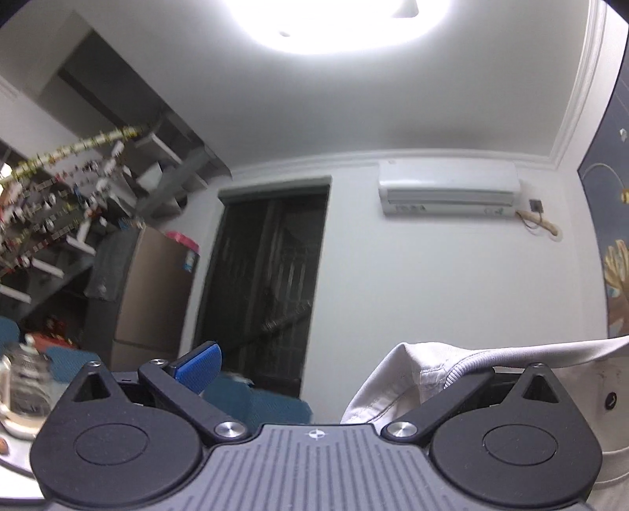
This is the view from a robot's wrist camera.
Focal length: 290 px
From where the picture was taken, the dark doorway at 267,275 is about 199.5 centimeters away.
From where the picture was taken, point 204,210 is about 227.1 centimeters away.
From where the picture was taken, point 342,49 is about 104.7 centimeters away.
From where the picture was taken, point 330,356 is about 153.8 centimeters away.
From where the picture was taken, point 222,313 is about 203.3 centimeters away.
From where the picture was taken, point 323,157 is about 187.4 centimeters away.
